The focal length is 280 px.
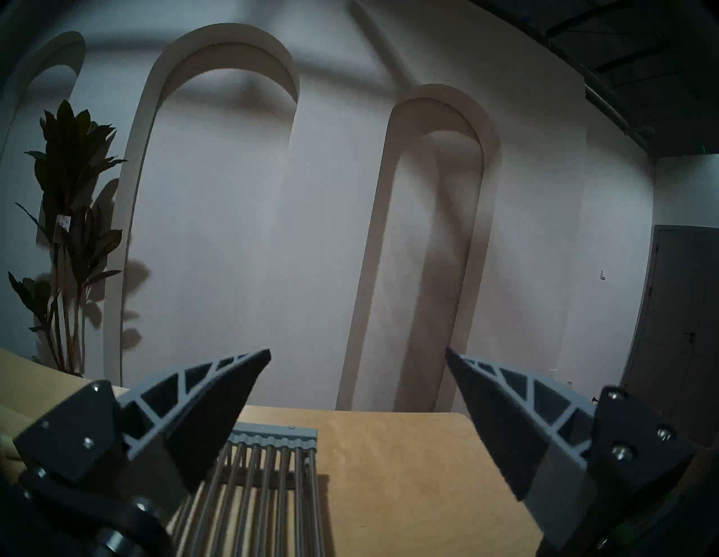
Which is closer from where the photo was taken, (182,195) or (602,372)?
(182,195)

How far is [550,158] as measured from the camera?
1.800 m

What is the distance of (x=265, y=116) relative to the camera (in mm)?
1475

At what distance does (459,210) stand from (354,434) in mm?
1730

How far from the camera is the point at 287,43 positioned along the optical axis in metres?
1.278

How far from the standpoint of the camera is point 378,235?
1.730 m

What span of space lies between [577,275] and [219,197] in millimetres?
2954

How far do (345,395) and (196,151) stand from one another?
1.734 meters

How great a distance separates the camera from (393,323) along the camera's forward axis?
1.821 metres

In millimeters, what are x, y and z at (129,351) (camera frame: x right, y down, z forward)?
(-1330, 430, 1426)

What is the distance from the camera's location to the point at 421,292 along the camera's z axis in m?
1.849

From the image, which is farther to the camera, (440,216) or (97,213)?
(440,216)

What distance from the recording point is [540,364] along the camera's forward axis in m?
1.971

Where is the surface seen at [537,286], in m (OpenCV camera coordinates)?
(1.310, 0.058, 1.872)

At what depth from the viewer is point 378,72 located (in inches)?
55.98

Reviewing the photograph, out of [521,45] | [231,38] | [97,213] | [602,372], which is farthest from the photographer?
[602,372]

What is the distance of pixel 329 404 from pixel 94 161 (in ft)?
5.865

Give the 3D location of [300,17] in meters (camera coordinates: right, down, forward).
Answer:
(-0.309, -1.446, 1.272)

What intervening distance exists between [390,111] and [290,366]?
4.994ft

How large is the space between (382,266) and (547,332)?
140.1 centimetres

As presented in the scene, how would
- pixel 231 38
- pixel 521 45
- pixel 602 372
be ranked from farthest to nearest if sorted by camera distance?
pixel 602 372, pixel 521 45, pixel 231 38

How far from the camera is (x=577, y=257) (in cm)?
227.8
